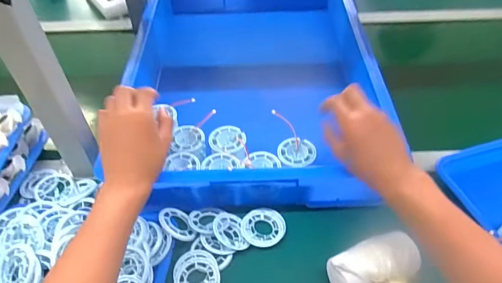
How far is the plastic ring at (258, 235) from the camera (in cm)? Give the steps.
Opposite edges: (240, 228), (286, 228)
True size ≈ 6.4 cm
Size in pixels = 286 − 240 = 46 px
Focal length ≈ 380 px
Depth = focal length × true size ÷ size in pixels = 380 × 6.4 ÷ 46 = 52.9 cm
